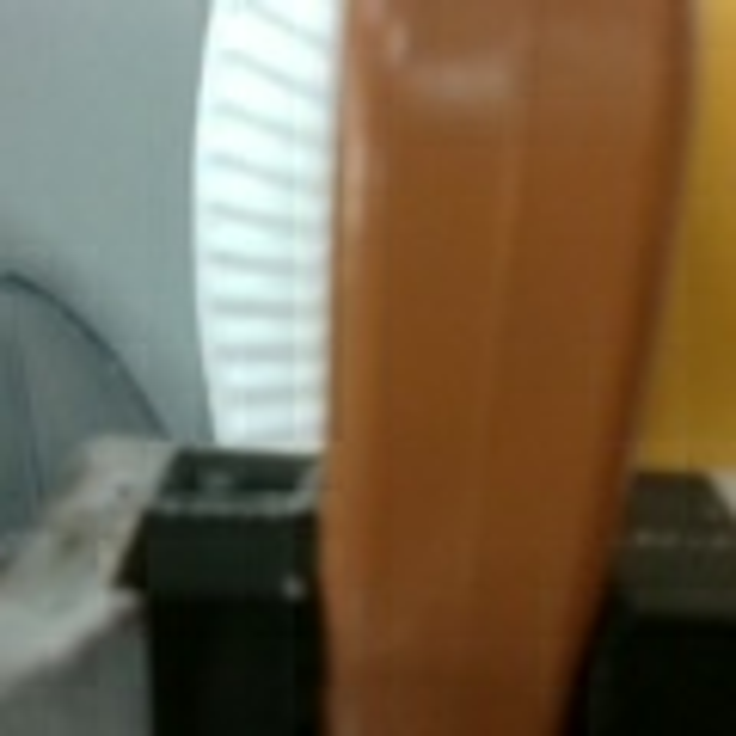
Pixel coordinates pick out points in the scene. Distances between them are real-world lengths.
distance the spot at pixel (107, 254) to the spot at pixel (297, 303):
0.09 m
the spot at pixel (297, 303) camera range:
0.17 m
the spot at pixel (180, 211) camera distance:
0.22 m
